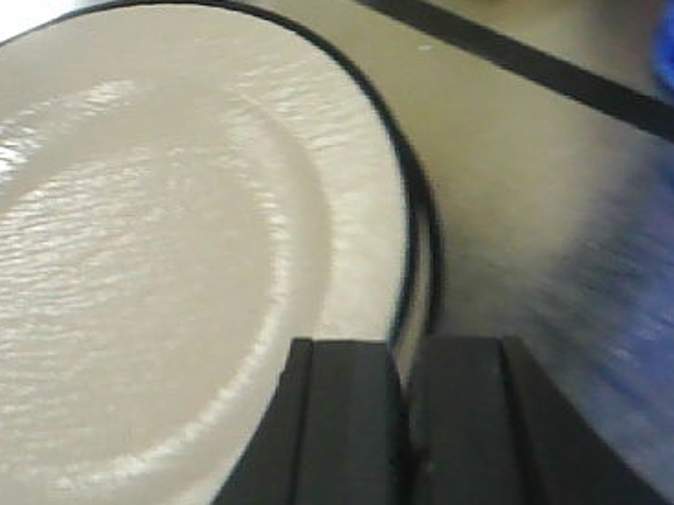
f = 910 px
The picture puts the point at (129, 397) at a depth of 30.2 cm.
Between the point at (287, 324) and the point at (390, 489), the one that comes first in depth is the point at (390, 489).
From the viewpoint of this photo, the point at (247, 357) is 29.9 cm away.
Checking the point at (601, 70) against the point at (296, 252), the farther from the camera turns out to be the point at (601, 70).
Looking through the camera, the point at (469, 155) is about 36.3 cm away.
